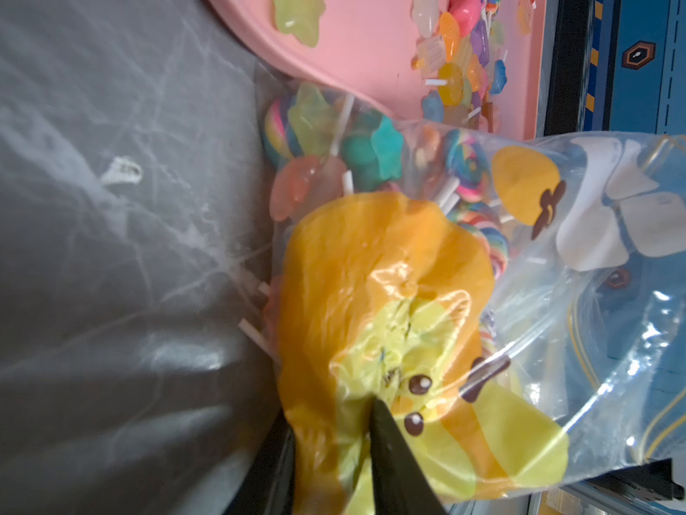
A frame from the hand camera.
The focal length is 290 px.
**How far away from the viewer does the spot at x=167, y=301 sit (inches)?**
2.9 in.

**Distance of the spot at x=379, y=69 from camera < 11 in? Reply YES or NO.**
YES.

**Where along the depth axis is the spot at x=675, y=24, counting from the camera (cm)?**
51.5 cm.

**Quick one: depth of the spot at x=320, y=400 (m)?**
0.072 m.

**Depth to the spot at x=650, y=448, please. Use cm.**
13.4 cm.

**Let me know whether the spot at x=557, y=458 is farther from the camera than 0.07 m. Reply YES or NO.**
YES.

